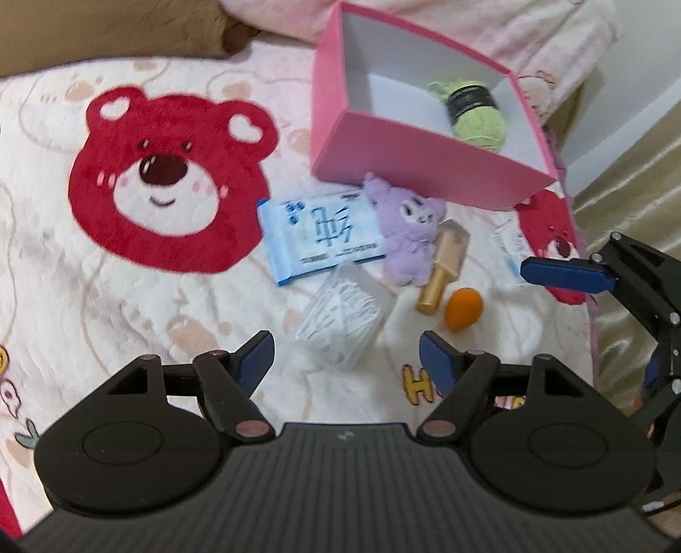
**If a robot asked for the item further left, in the camera's view, chose wrongly, which did it take, the blue-and-white packet at (310,235) or the green yarn ball at (481,127)?**
The green yarn ball

**If I stand where the camera is, which way do I move my hand to go from the blue-and-white packet at (310,235) to the green yarn ball at (481,127), right or left?**
Right

